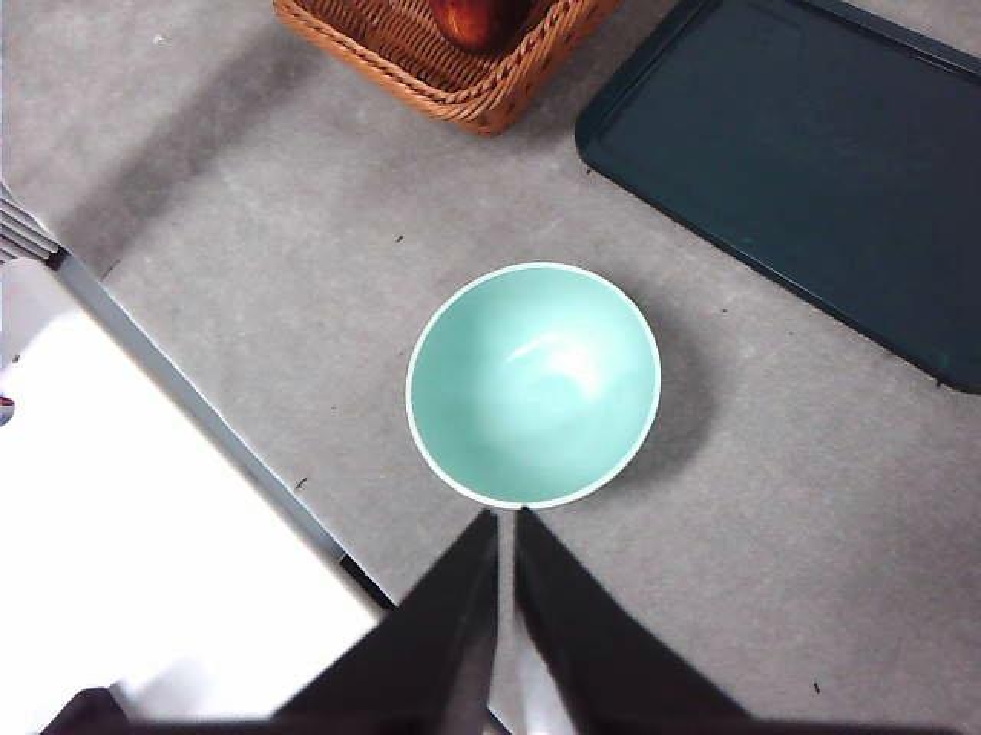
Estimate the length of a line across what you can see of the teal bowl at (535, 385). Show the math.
True size ≈ 12.2 cm
Edges: (406, 385), (659, 385)
Apparent size = 659 − 406 = 253 px
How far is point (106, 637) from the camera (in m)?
0.38
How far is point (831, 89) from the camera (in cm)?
38.6
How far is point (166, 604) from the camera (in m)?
0.38
